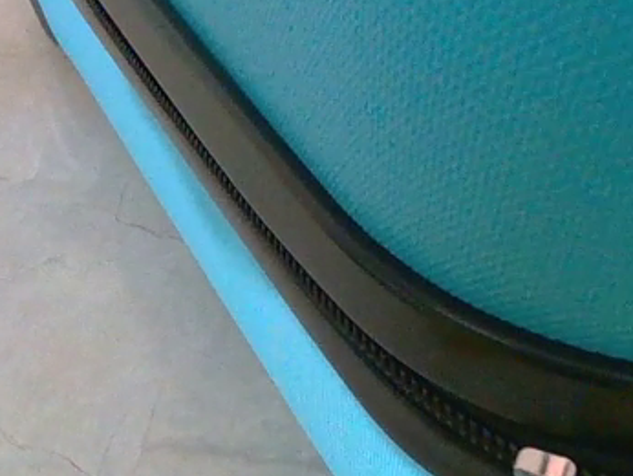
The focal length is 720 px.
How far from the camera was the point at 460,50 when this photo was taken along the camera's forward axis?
0.206 feet

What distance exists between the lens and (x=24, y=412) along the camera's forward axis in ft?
0.705

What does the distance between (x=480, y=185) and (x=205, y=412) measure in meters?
0.160

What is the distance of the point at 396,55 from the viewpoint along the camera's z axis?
0.227ft

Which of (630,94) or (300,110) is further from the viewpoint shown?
(300,110)

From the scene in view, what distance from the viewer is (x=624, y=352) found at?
66 mm

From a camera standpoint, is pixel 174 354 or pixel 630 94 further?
pixel 174 354

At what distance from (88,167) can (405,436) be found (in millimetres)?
248

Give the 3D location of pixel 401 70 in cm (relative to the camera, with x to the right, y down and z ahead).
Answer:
(0.8, -1.6, 6.9)

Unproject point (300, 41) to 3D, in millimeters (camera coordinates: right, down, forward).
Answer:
(-2, -22, 82)

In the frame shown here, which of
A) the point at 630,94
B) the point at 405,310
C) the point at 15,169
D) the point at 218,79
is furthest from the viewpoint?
the point at 15,169

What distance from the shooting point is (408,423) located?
0.280 ft

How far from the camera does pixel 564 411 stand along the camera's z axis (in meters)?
0.070

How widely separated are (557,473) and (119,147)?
275 mm

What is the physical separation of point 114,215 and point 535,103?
0.791ft

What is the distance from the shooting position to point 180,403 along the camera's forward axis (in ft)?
0.698

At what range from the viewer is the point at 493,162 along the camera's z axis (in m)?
0.065
